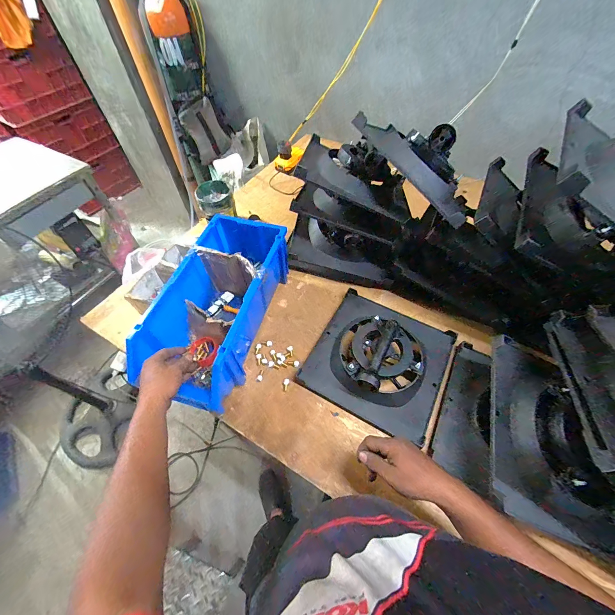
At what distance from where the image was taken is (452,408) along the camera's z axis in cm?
61.9

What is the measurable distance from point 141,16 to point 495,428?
1771 millimetres

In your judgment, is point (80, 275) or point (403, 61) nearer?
point (403, 61)

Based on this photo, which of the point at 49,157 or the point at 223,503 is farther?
the point at 49,157

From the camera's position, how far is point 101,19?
1.261 m

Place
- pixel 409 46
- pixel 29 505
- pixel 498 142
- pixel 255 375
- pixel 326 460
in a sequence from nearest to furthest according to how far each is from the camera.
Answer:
pixel 326 460 → pixel 255 375 → pixel 409 46 → pixel 498 142 → pixel 29 505

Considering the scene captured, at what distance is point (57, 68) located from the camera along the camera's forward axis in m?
1.691

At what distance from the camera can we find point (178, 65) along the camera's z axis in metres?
1.199

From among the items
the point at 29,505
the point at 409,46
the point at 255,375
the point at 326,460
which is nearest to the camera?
the point at 326,460

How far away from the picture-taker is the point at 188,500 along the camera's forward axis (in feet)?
3.912

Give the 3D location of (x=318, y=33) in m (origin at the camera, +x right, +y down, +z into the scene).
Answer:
(0.039, -0.978, 1.000)

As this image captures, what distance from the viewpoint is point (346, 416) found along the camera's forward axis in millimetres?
615

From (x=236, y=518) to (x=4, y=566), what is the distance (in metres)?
0.927

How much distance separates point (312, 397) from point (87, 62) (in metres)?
2.089

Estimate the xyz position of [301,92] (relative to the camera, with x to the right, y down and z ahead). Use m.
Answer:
(-0.028, -0.917, 1.194)

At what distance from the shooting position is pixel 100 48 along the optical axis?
1370mm

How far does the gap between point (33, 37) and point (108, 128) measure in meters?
0.519

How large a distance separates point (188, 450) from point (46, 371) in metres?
0.883

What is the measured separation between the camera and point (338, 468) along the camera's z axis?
0.563 meters

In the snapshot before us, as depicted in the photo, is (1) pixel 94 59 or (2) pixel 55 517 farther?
(1) pixel 94 59

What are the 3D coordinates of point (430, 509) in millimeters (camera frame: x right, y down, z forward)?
(162, 269, 370)

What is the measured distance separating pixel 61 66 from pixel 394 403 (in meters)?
2.633

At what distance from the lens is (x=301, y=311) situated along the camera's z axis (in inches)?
30.62
